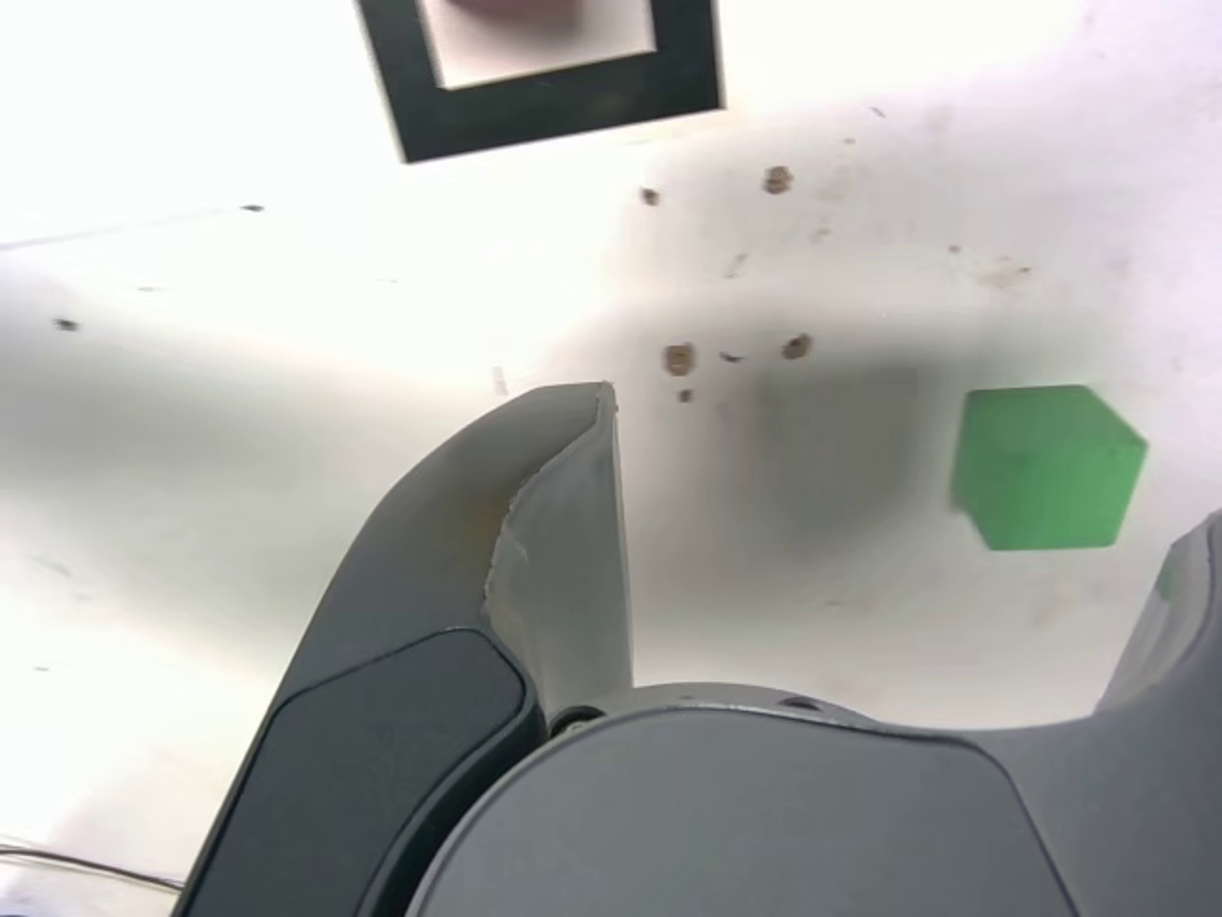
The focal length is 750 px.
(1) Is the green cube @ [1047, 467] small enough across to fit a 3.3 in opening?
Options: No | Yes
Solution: Yes
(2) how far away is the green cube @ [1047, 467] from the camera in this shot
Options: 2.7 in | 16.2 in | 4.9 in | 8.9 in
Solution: 8.9 in
